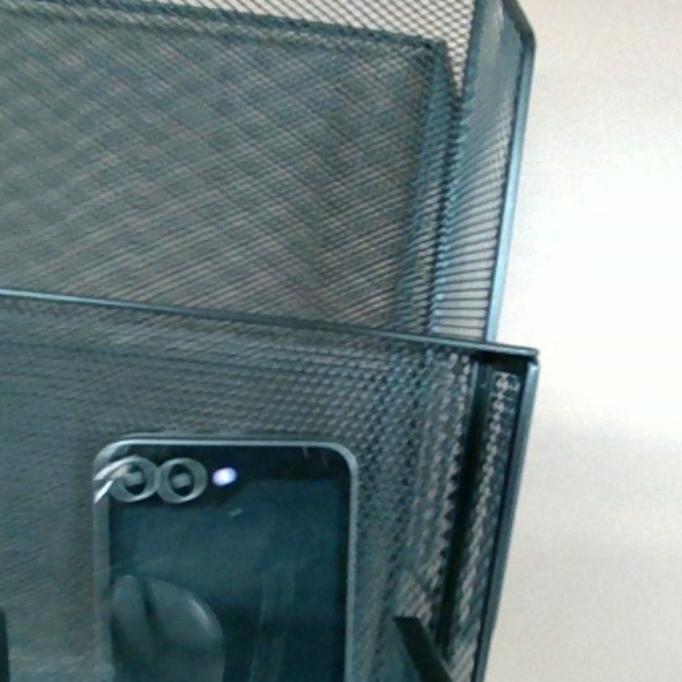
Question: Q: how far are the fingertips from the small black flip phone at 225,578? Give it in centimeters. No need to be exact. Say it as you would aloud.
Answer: Two centimetres.

